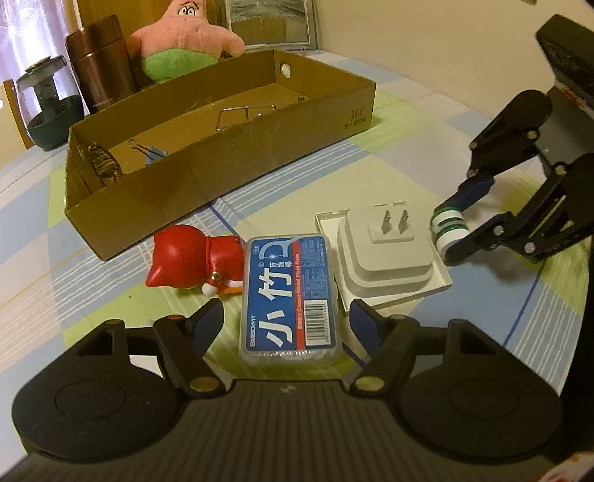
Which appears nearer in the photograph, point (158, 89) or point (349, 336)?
point (349, 336)

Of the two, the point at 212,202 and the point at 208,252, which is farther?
the point at 212,202

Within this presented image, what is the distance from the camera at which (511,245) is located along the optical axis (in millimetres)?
146

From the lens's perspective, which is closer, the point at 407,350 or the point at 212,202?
the point at 407,350

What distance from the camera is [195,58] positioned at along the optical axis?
41.0 cm

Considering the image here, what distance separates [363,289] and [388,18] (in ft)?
1.762

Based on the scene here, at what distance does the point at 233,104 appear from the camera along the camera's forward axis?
1.237ft

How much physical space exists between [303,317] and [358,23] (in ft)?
1.995

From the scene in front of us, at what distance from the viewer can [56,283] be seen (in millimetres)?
187

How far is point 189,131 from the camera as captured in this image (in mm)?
331

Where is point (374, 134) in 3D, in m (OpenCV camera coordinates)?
(0.096, -0.131, 0.320)

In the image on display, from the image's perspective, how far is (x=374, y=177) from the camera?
269mm

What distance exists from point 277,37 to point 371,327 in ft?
2.132

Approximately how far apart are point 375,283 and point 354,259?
21 mm

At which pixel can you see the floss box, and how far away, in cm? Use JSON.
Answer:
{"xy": [289, 297], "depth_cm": 15.8}

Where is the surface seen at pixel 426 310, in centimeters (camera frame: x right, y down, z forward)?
(9.2, 4.9, 18.0)

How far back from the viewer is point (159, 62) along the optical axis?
39.3 centimetres

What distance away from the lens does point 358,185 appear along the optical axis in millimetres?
261
